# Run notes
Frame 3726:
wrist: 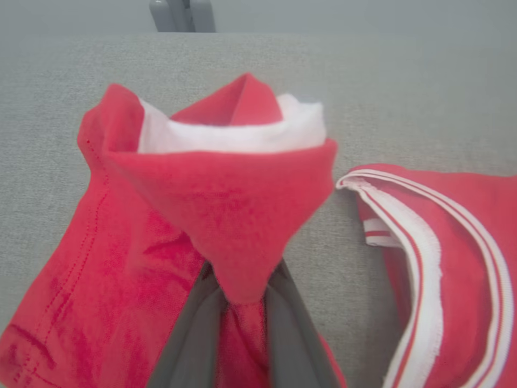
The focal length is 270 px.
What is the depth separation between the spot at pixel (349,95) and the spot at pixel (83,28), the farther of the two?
0.265m
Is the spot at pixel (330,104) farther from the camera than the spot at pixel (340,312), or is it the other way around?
The spot at pixel (330,104)
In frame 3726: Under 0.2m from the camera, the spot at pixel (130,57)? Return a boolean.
False
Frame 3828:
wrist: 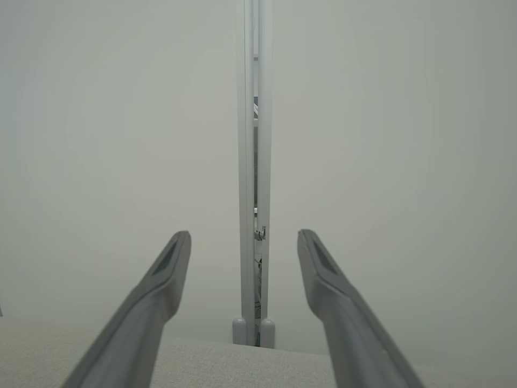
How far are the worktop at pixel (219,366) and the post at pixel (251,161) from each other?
0.394m
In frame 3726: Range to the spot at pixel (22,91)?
0.219m
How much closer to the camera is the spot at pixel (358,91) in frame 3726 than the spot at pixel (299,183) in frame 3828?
0.360m
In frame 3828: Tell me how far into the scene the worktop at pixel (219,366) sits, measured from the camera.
0.380m
